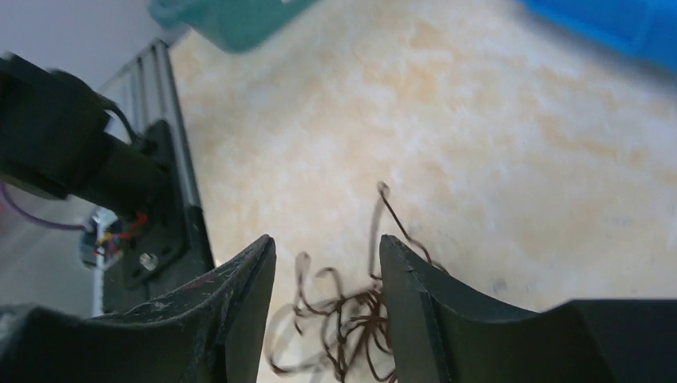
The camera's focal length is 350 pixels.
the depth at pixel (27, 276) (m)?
around 0.395 m
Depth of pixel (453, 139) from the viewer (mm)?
around 225 mm
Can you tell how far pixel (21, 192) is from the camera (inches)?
around 20.3 in
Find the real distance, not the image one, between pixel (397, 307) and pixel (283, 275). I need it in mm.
around 145 mm
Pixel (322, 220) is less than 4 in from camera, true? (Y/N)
N
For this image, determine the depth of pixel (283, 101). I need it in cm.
around 32.6 cm
